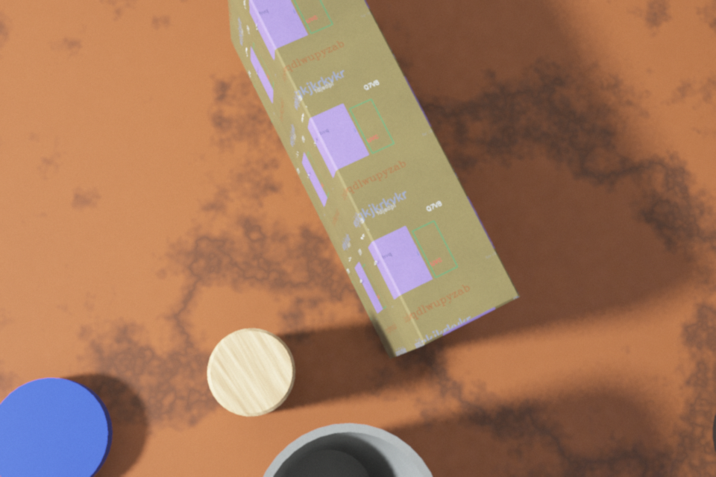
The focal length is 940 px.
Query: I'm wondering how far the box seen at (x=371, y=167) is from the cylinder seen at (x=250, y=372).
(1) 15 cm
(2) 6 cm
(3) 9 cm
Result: 3
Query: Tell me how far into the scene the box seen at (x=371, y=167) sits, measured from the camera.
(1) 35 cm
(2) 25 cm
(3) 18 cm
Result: 1
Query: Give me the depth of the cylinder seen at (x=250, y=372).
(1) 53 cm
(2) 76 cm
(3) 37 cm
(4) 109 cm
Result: 3
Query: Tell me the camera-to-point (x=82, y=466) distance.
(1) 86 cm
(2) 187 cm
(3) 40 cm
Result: 3
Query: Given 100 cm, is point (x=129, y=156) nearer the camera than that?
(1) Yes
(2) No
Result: 1
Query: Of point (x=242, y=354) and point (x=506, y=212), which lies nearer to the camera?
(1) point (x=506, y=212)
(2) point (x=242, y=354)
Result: 2
